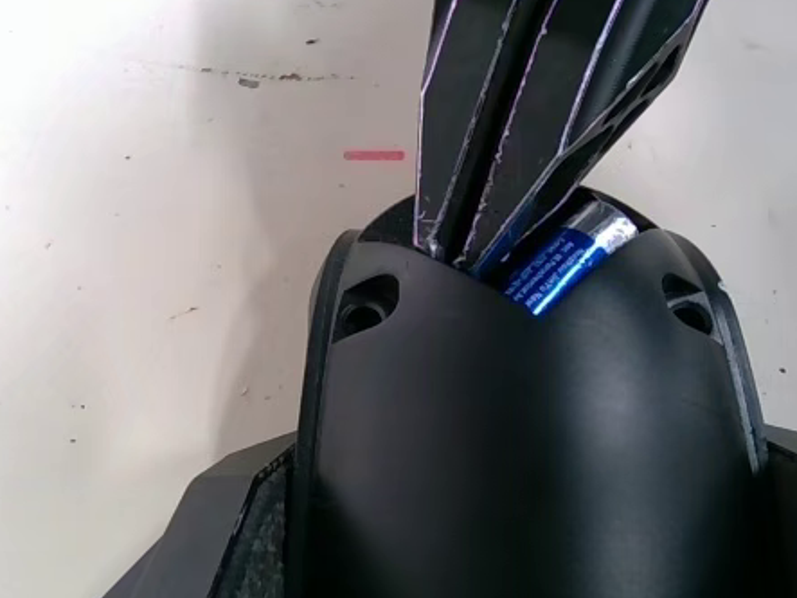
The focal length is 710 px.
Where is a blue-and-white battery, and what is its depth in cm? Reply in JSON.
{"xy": [598, 231], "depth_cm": 9.1}
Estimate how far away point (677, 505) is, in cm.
8.2
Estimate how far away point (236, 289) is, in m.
0.125
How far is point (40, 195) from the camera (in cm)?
13.3
